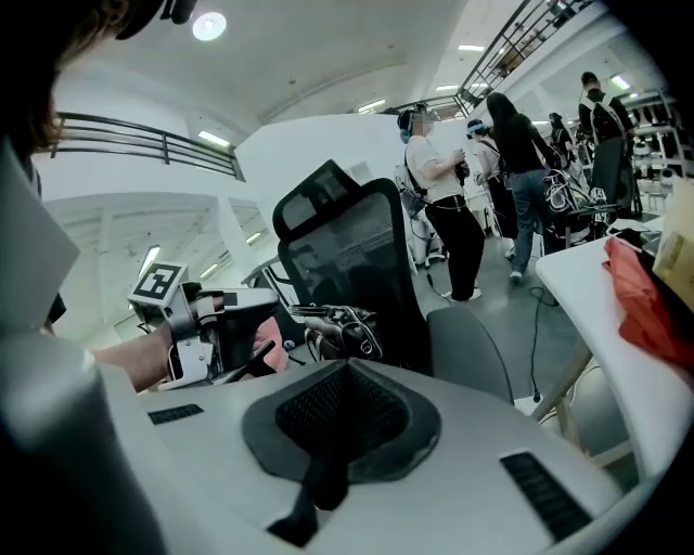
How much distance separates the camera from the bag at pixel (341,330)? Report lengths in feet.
0.9
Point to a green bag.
no green bag in view
